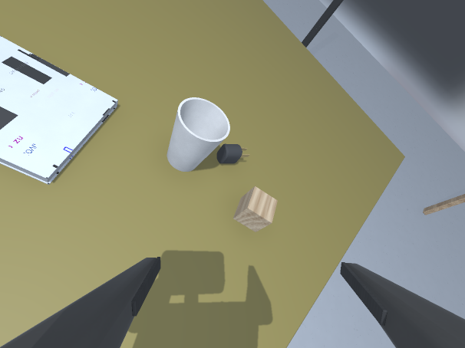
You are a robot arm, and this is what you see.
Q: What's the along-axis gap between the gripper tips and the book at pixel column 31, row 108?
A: 7.4 inches
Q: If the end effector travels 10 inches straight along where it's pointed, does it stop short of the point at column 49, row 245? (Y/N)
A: N
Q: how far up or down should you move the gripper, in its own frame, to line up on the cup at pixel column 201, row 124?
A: 2.8 inches up
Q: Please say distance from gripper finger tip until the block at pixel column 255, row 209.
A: 8.6 inches
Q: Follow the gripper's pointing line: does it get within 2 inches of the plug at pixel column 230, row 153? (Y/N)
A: Y
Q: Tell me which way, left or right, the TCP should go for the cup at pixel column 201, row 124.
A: Left
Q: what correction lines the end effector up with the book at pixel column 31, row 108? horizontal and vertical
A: 9.6 inches to the left, 3.5 inches up
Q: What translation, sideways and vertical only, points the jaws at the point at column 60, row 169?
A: 8.1 inches to the left, 0.7 inches up
